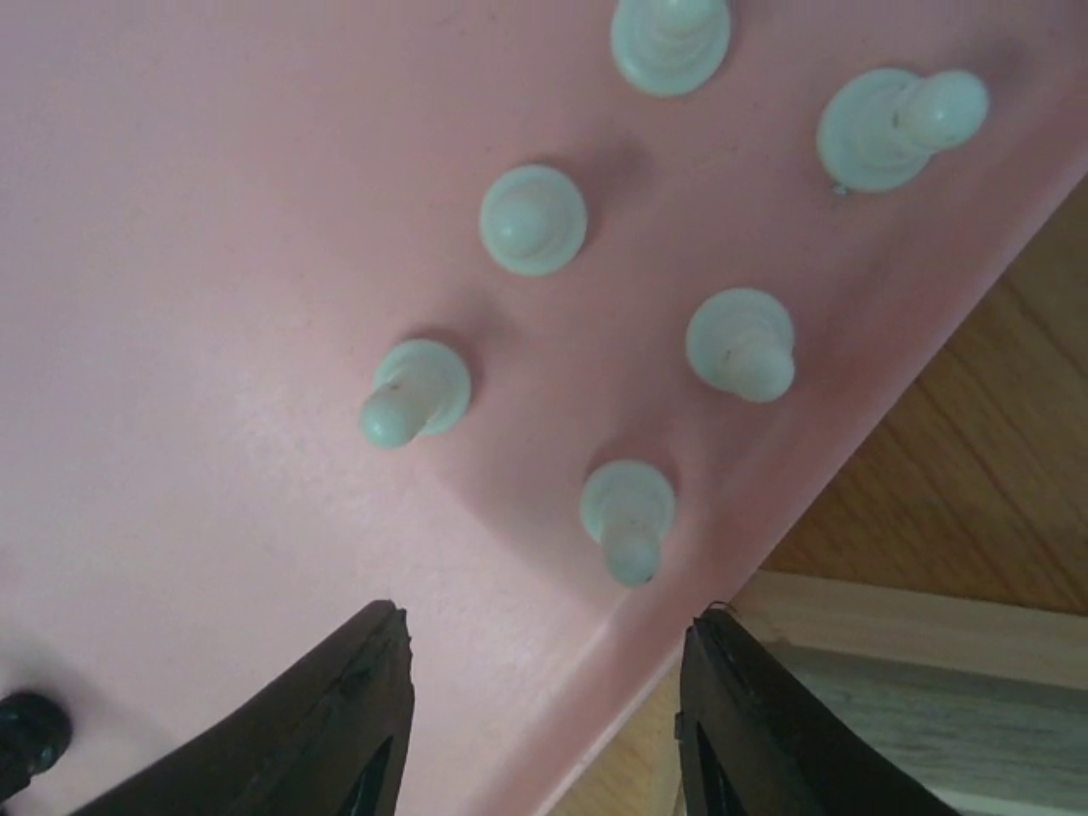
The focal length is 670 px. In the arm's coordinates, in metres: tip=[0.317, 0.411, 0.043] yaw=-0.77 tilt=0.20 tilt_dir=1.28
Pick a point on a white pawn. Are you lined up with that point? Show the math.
White pawn: at (893, 118)
Going straight down, the gripper lands at: (565, 561)
Error right in the picture ≈ 0.040 m
Error up in the picture ≈ 0.071 m
Picture right, in the arm's axes = (cos(yaw), sin(yaw)) = (cos(-0.77), sin(-0.77)) = (0.718, -0.696)
Picture up, in the arm's axes = (-sin(yaw), cos(yaw)) = (0.696, 0.718)
Move = error right · picture right + error up · picture up = 0.040 · (0.718, -0.696) + 0.071 · (0.696, 0.718) = (0.078, 0.023) m
New position = tip + move = (0.317, 0.411) + (0.078, 0.023) = (0.395, 0.434) m
Length of the move = √(0.078² + 0.023²) = 0.081 m
Lined up (within 0.02 m)? 0.081 ≥ 0.02, so no
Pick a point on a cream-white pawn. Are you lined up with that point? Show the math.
Cream-white pawn: at (629, 500)
Going straight down, the gripper lands at: (565, 561)
Error right in the picture ≈ 0.010 m
Error up in the picture ≈ 0.015 m
Picture right, in the arm's axes = (cos(yaw), sin(yaw)) = (cos(-0.77), sin(-0.77)) = (0.718, -0.696)
Picture up, in the arm's axes = (-sin(yaw), cos(yaw)) = (0.696, 0.718)
Move = error right · picture right + error up · picture up = 0.010 · (0.718, -0.696) + 0.015 · (0.696, 0.718) = (0.018, 0.004) m
New position = tip + move = (0.317, 0.411) + (0.018, 0.004) = (0.335, 0.415) m
Length of the move = √(0.018² + 0.004²) = 0.018 m
Lined up (within 0.02 m)? 0.018 < 0.02, so yes
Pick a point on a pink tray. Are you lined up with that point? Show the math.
Pink tray: at (243, 182)
Going straight down, the gripper lands at: (565, 561)
Error right in the picture ≈ -0.052 m
Error up in the picture ≈ 0.064 m
Picture right, in the arm's axes = (cos(yaw), sin(yaw)) = (cos(-0.77), sin(-0.77)) = (0.718, -0.696)
Picture up, in the arm's axes = (-sin(yaw), cos(yaw)) = (0.696, 0.718)
Move = error right · picture right + error up · picture up = -0.052 · (0.718, -0.696) + 0.064 · (0.696, 0.718) = (0.007, 0.082) m
New position = tip + move = (0.317, 0.411) + (0.007, 0.082) = (0.324, 0.493) m
Length of the move = √(0.007² + 0.082²) = 0.082 m
Lined up (within 0.02 m)? 0.082 ≥ 0.02, so no
